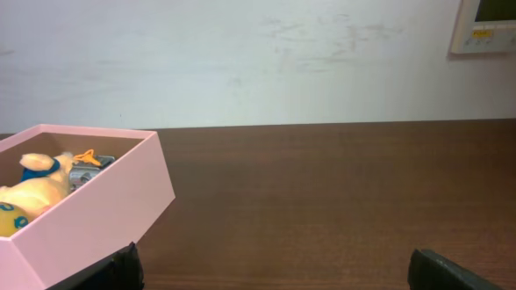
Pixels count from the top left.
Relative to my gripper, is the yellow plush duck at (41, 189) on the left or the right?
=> Left.
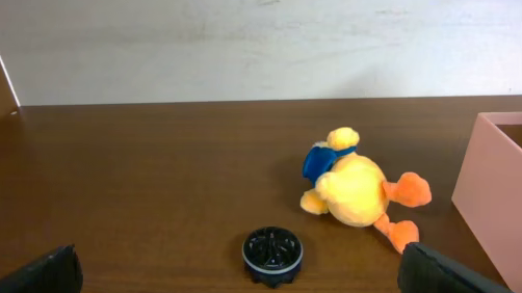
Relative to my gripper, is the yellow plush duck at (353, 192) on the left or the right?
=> Right.
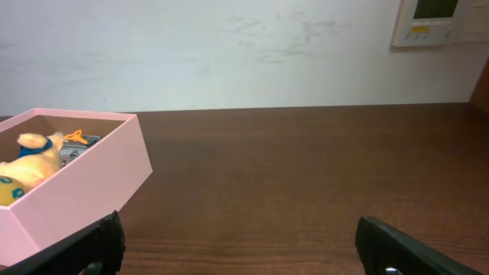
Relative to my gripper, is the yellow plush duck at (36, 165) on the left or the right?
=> Left.
